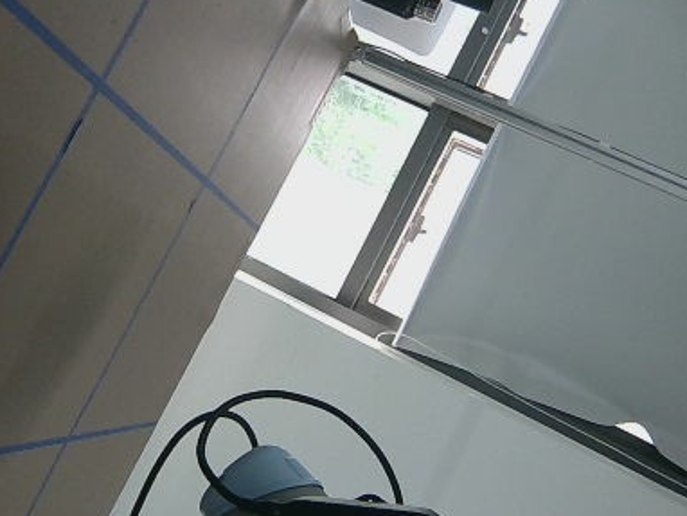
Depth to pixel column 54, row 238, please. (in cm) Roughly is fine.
about 80 centimetres
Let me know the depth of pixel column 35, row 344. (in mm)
about 865 millimetres
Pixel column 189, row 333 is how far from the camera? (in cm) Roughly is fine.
about 136 centimetres
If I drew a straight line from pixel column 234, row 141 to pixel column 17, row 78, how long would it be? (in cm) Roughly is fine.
about 52 centimetres
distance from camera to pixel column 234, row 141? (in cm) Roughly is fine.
about 114 centimetres
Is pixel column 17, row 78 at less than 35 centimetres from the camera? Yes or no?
no
